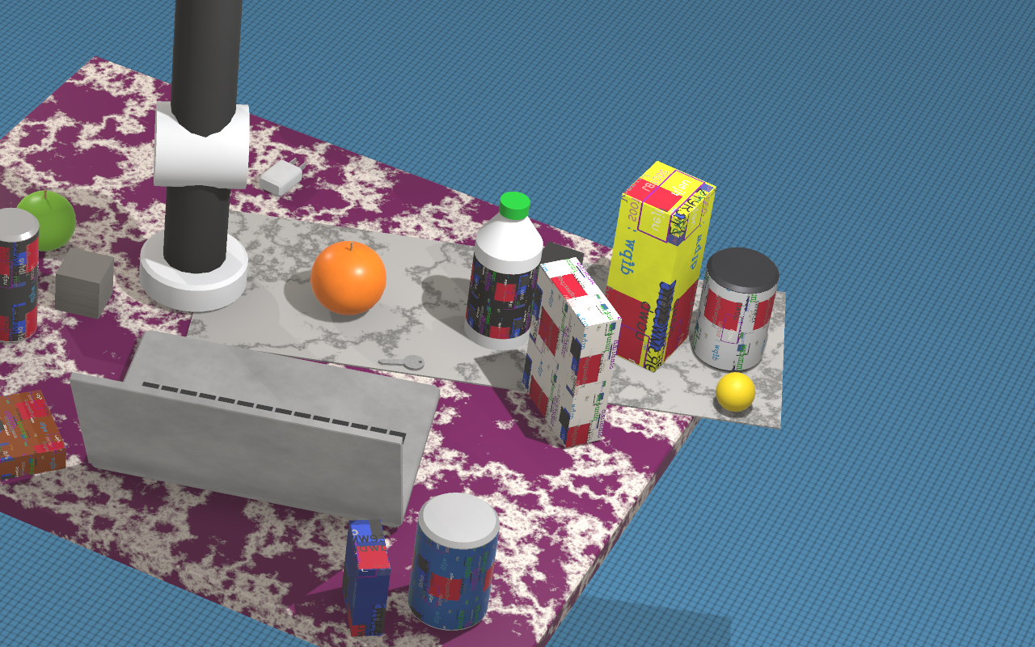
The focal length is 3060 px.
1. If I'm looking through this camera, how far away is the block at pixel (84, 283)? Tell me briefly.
In this image, the depth of the block at pixel (84, 283) is roughly 3.06 meters.
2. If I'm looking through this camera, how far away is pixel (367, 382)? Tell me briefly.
In this image, the depth of pixel (367, 382) is roughly 3.04 meters.
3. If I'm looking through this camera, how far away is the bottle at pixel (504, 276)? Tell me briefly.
In this image, the depth of the bottle at pixel (504, 276) is roughly 3.06 meters.
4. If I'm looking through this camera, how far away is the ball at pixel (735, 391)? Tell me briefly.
In this image, the depth of the ball at pixel (735, 391) is roughly 3.06 meters.
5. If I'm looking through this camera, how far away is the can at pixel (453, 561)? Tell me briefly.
In this image, the depth of the can at pixel (453, 561) is roughly 2.74 meters.
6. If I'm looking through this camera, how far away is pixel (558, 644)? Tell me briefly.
In this image, the depth of pixel (558, 644) is roughly 3.97 meters.
